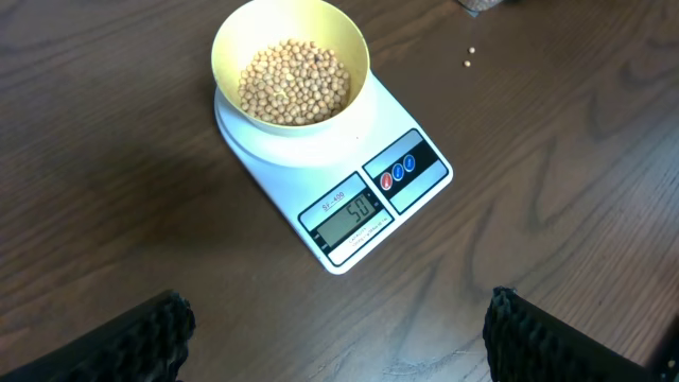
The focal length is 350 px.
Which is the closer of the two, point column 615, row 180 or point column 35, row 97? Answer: Point column 35, row 97.
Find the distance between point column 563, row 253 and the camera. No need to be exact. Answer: 0.33 metres.
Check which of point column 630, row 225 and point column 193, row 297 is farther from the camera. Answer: Point column 630, row 225.
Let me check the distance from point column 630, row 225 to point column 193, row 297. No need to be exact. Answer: 0.42 metres.
